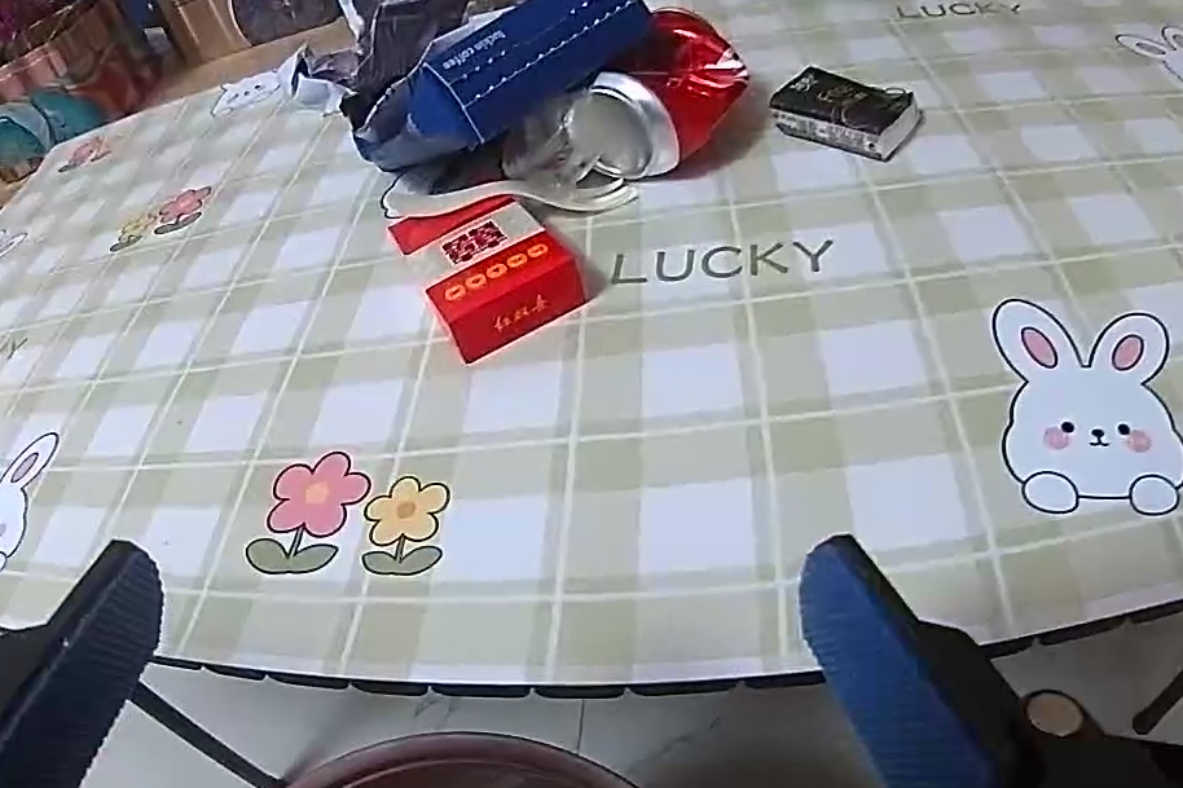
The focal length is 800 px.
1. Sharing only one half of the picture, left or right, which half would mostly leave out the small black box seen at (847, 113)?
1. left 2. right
1.
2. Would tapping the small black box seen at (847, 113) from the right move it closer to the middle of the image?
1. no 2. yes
2.
